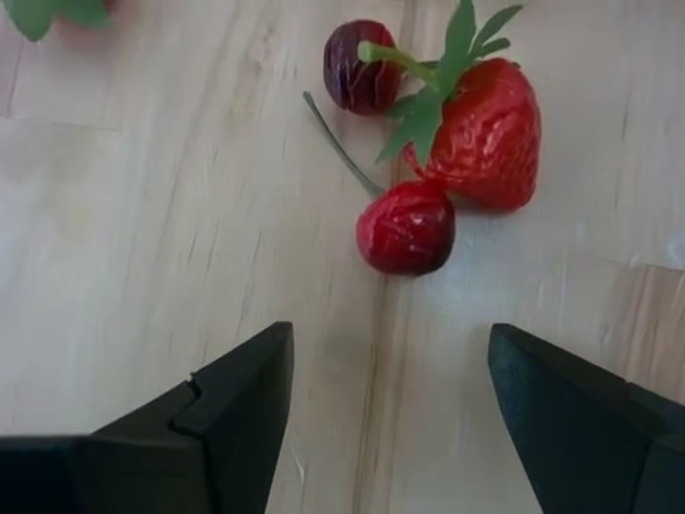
Operator: If the robot picked up the red cherry and carried it over to the strawberry seen at x=490, y=132, would it move up or down in the image?
Robot: up
Operator: is the red cherry more than 5 cm across
Robot: nope
Operator: To be horizontally centred in the wrist-camera photo, does the strawberry seen at x=490, y=132 need to move right or left?
Robot: left
